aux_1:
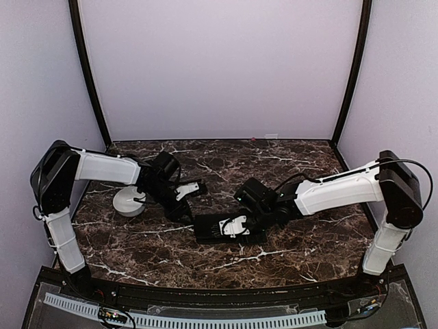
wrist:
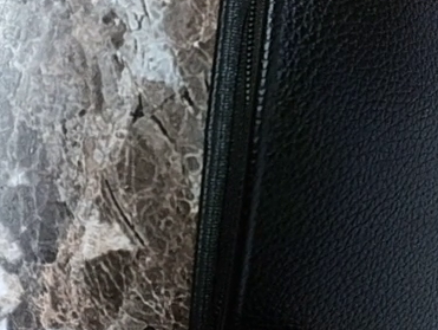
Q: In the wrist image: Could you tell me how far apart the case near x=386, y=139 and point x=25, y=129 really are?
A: Approx. 3.8 in
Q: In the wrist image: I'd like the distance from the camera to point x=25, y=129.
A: Approx. 4.1 in
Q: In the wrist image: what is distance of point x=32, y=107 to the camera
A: Approx. 4.1 in
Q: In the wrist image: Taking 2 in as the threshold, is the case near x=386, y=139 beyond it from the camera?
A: Yes
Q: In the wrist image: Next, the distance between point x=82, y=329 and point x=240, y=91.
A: Approx. 3.3 in
